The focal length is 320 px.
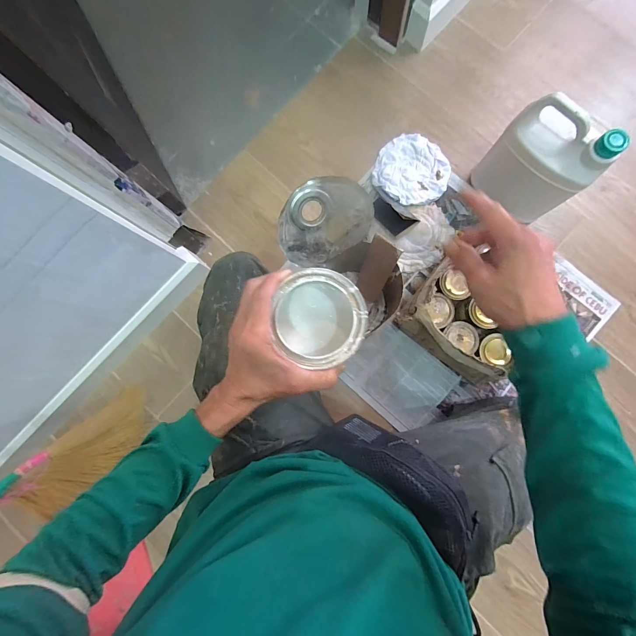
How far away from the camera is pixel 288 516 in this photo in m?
0.317

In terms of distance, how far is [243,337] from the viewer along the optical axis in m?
0.302

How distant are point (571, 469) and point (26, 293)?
0.657m

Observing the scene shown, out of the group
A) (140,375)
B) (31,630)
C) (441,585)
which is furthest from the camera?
(140,375)

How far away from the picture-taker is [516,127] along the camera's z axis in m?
0.586

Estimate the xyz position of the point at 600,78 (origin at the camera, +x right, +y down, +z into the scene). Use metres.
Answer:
(0.690, -0.584, 0.785)

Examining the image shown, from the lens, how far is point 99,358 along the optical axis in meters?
0.695

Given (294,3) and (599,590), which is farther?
(294,3)

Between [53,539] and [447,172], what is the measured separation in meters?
0.903

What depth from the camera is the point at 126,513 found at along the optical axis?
289 millimetres

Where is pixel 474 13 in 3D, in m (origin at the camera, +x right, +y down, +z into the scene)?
(0.400, -0.779, 0.821)

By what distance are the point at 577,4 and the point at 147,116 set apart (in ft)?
3.698

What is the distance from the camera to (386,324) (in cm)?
73.5

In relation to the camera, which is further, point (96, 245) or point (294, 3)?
point (294, 3)

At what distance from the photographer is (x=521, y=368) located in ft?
0.934

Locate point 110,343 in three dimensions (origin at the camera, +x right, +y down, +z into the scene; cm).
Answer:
(-44.7, 5.4, 69.2)

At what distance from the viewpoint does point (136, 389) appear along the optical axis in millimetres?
773

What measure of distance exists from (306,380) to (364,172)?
634 millimetres

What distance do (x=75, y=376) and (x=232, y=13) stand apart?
3.157 feet

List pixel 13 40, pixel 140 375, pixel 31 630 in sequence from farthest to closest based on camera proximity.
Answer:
pixel 140 375, pixel 13 40, pixel 31 630

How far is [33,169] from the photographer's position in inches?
15.50

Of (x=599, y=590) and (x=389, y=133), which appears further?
(x=389, y=133)

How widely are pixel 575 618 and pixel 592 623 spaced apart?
0.042ft
